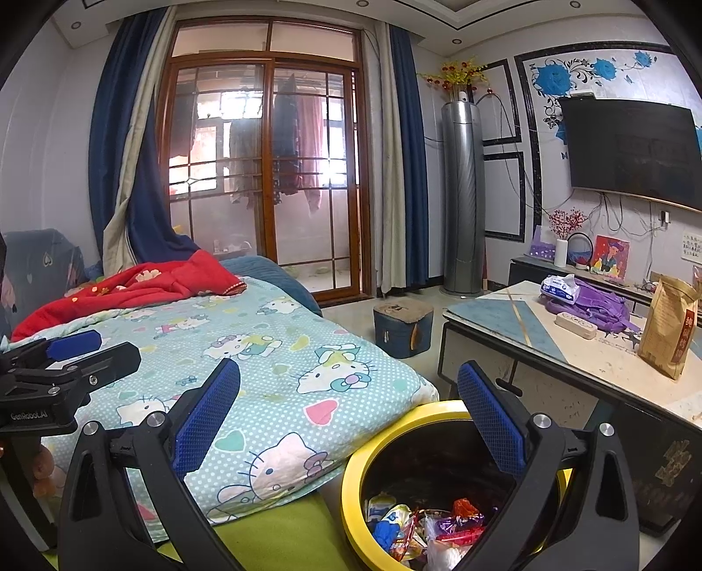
Check whether the camera can see a yellow-rimmed bin. (yes/no)
Answer:
Yes.
